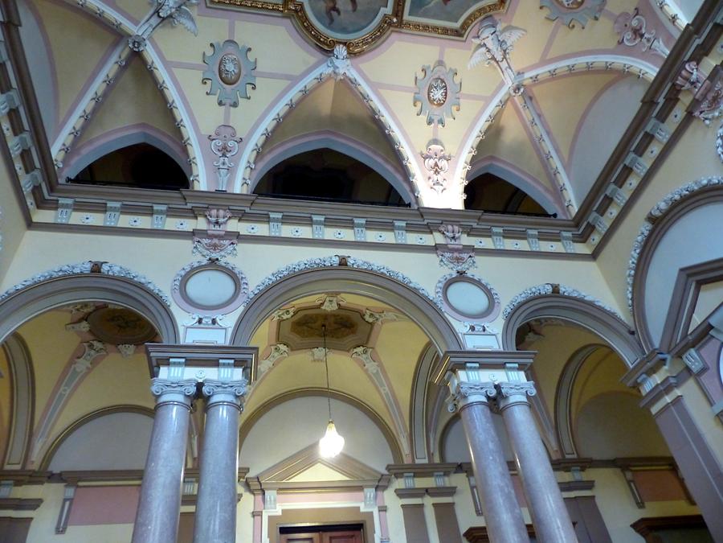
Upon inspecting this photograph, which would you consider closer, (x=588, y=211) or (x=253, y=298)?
(x=253, y=298)

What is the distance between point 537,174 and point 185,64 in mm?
5770

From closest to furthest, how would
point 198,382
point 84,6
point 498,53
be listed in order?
point 198,382, point 84,6, point 498,53

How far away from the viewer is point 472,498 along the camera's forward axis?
9.12m

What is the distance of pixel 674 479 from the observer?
9555 millimetres

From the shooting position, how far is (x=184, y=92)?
8008 mm

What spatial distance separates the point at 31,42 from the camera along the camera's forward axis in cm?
673

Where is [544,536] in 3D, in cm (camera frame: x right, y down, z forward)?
(177, 257, 540)

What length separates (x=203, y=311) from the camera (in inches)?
250

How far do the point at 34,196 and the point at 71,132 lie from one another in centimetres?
131

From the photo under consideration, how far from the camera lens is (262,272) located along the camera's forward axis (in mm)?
6906

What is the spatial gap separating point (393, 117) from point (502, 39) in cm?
205

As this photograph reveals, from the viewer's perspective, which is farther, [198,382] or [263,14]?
[263,14]

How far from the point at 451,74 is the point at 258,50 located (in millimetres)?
3003

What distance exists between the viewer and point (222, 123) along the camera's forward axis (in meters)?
8.10

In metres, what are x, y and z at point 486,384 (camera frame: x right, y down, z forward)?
(1.42, 1.28, 6.35)

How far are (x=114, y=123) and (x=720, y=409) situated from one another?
8.51m

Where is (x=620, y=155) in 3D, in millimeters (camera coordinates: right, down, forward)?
(3529, -1576, 7586)

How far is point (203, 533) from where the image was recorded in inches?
191

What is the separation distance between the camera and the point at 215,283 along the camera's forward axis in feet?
21.8

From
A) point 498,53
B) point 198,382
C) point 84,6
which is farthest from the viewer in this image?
point 498,53

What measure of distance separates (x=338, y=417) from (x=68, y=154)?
598cm

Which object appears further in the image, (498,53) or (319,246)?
(498,53)
